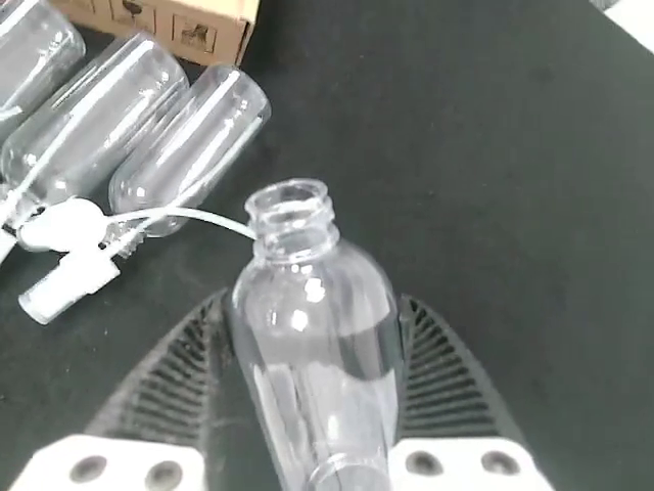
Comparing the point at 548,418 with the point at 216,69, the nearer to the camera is the point at 216,69.
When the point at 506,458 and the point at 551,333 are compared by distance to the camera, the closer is the point at 506,458.
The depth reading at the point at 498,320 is 31.1 centimeters.
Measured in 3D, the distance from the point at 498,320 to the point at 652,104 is 26.0 centimeters.
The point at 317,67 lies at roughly 30.5 centimeters from the camera.
